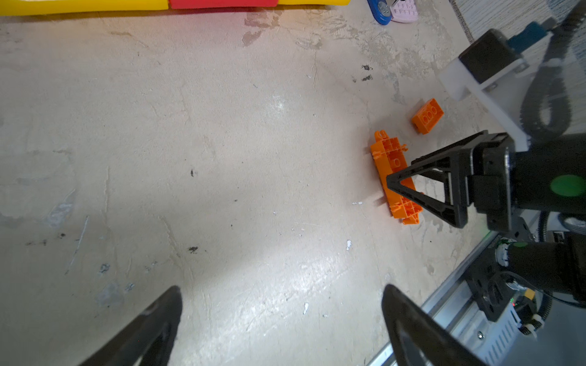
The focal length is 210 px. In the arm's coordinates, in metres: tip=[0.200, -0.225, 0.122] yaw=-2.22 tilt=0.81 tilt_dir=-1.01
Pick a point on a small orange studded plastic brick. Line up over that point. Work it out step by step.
Small orange studded plastic brick: pixel (430, 113)
Going straight down, the gripper lands at: (239, 266)
Error right in the picture: about 0.296 m
Error up in the picture: about 0.203 m
Picture right, in the arm's axes = (cos(yaw), sin(yaw)) = (cos(-2.22), sin(-2.22)) = (-0.605, -0.797)
Picture up, in the arm's axes = (-sin(yaw), cos(yaw)) = (0.797, -0.605)
Move = error right * picture right + error up * picture up = 0.296 * (-0.605, -0.797) + 0.203 * (0.797, -0.605) = (-0.017, -0.359) m
Target = tip + move = (0.200, -0.225) + (-0.017, -0.359) = (0.183, -0.584) m
Length of the move = sqrt((-0.017)^2 + (-0.359)^2) = 0.359 m
Lined up before moving (within 0.02 m)? 0.359 >= 0.02, so no
